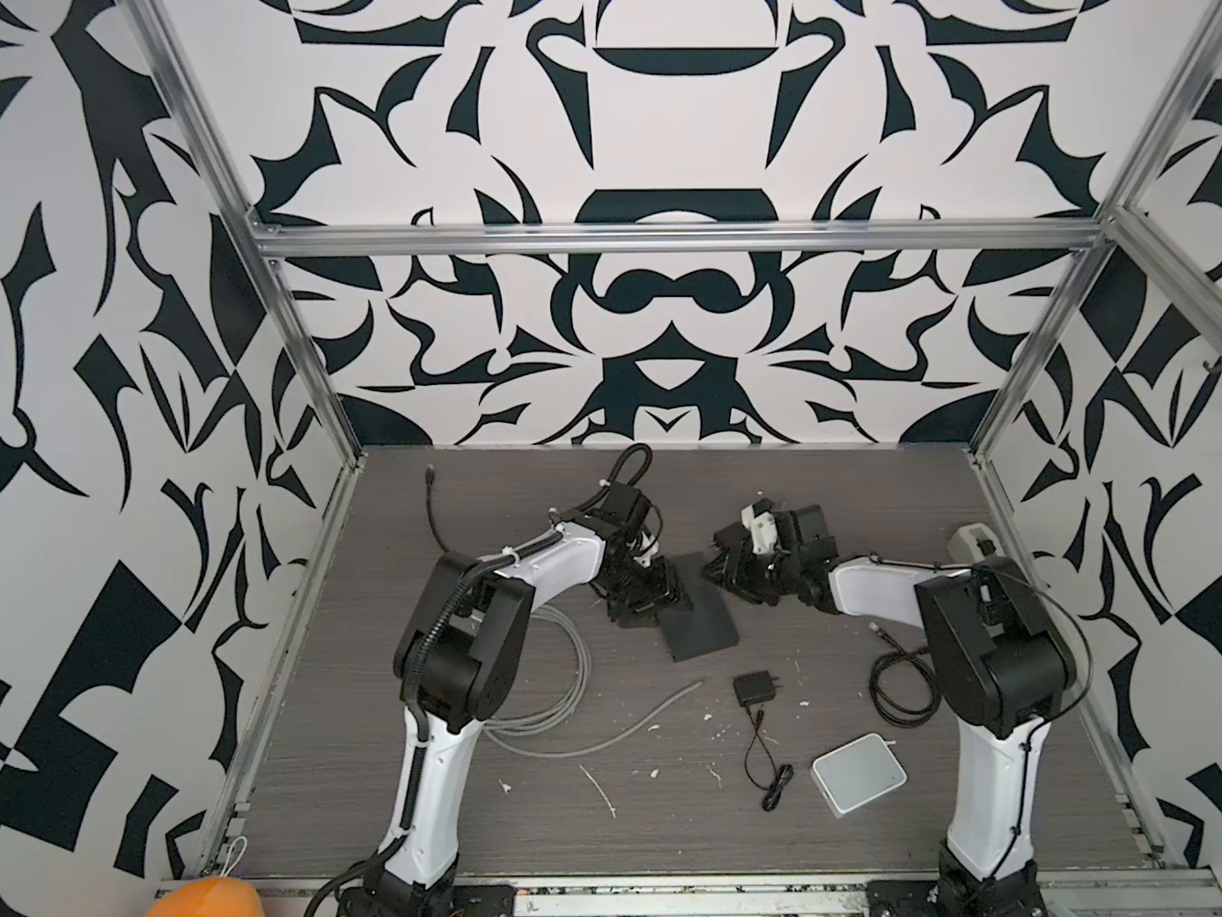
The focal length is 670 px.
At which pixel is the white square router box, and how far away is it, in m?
(862, 770), 0.858 m
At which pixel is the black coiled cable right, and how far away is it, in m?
(901, 719), 0.907 m
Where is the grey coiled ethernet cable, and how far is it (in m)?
(562, 735), 0.899 m
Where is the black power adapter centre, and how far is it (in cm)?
(753, 689), 92.3 cm
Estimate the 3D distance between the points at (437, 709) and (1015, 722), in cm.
50.1
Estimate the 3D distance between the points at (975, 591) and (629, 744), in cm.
48.8
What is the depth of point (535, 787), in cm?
85.5
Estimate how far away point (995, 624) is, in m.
0.611
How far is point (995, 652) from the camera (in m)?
0.557
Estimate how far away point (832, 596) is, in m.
0.772
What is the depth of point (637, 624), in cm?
95.0
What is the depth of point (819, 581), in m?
0.796
